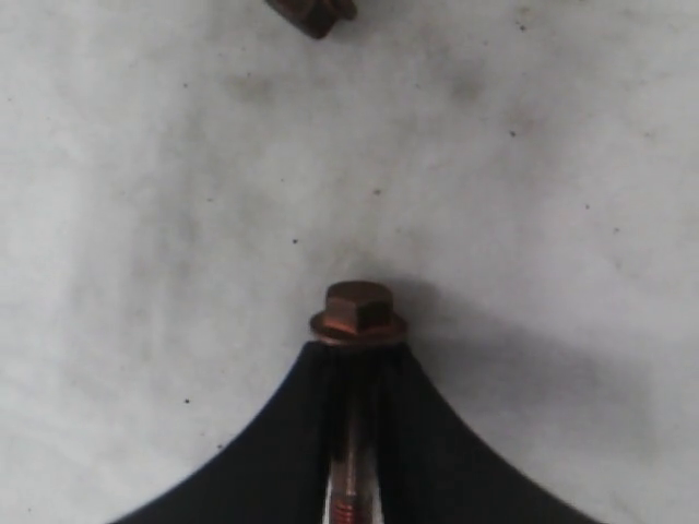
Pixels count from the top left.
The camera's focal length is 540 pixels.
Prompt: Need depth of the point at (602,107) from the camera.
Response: 10.1 cm

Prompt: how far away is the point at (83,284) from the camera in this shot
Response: 12.9 cm

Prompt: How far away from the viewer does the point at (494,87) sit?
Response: 10.4 cm

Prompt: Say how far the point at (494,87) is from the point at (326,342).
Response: 5.8 cm

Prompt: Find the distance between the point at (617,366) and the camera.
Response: 10.9 cm

